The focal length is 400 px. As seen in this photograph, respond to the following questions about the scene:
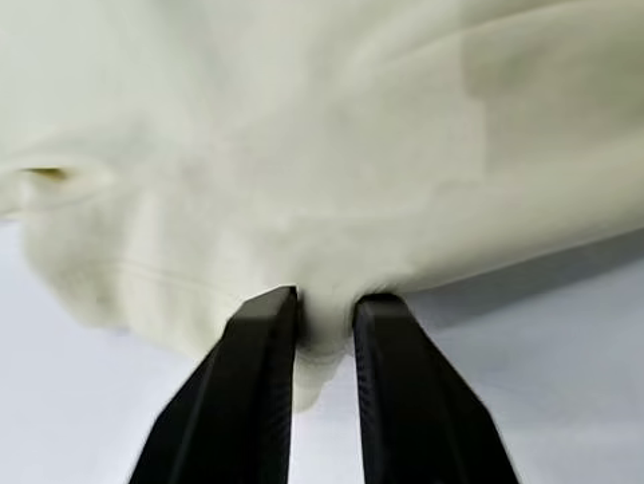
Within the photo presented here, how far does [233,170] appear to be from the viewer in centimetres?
11.7

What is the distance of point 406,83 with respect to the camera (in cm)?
9.3

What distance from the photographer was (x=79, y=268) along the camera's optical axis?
0.496 feet

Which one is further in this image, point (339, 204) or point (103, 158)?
point (103, 158)

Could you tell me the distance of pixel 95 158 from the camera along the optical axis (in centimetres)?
14.6

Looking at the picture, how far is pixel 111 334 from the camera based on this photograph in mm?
151

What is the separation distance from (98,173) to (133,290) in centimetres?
4.1

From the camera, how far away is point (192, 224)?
0.127 meters

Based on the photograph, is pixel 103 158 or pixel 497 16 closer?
pixel 497 16

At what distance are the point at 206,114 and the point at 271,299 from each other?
0.216ft

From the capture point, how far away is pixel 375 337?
0.068 metres

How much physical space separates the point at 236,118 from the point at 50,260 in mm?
94

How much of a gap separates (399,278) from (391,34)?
0.054 m

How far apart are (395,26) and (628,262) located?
7.2 centimetres

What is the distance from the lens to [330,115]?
0.329 feet

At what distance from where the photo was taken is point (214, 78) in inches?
4.65

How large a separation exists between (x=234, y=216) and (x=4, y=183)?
4.48 inches

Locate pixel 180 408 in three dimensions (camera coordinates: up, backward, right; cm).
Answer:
(-2.5, -6.1, -2.2)

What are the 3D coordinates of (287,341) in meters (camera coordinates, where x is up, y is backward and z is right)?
(-0.019, -0.075, -0.007)

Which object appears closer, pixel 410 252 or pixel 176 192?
pixel 410 252

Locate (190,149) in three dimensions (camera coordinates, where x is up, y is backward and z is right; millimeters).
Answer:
(26, -125, -38)
